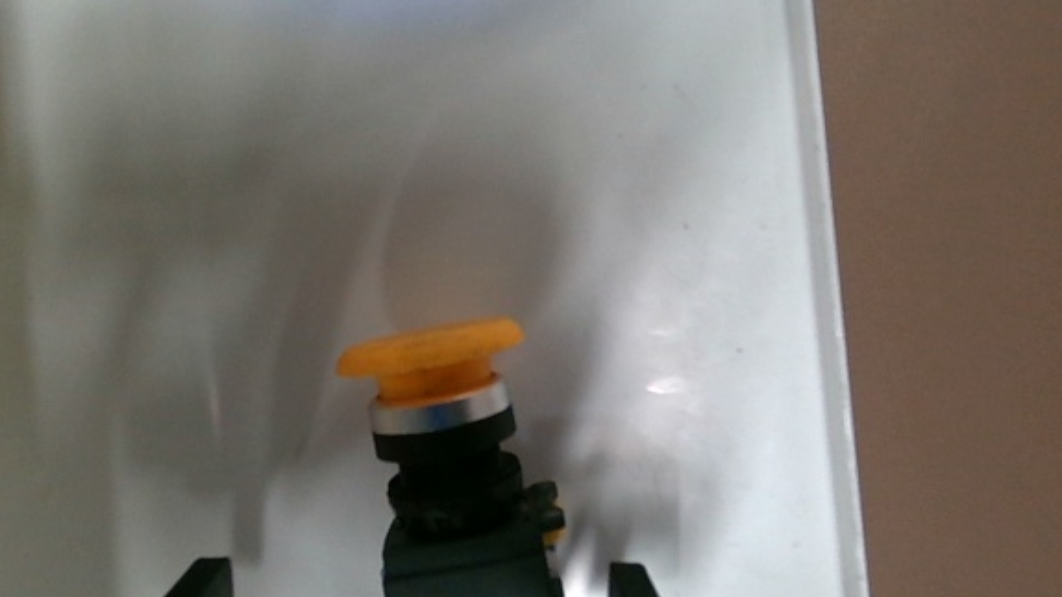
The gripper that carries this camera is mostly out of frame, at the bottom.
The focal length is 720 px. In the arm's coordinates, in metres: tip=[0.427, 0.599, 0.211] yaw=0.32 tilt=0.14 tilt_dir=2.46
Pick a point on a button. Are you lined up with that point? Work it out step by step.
Button: pixel (454, 527)
Going straight down, the gripper lands at: (427, 586)
Gap right in the picture: about 0.009 m
Gap up in the picture: about 0.019 m
Picture right, in the arm's axes = (cos(yaw), sin(yaw)) = (cos(0.32), sin(0.32)) = (0.949, 0.315)
Picture up, in the arm's axes = (-sin(yaw), cos(yaw)) = (-0.315, 0.949)
Move = gap right * picture right + gap up * picture up = 0.009 * (0.949, 0.315) + 0.019 * (-0.315, 0.949) = (0.003, 0.021) m
Target = tip + move = (0.427, 0.599) + (0.003, 0.021) = (0.430, 0.620) m
Distance to move = sqrt(0.003^2 + 0.021^2) = 0.021 m
Lined up (within 0.02 m)? 0.021 >= 0.02, so no
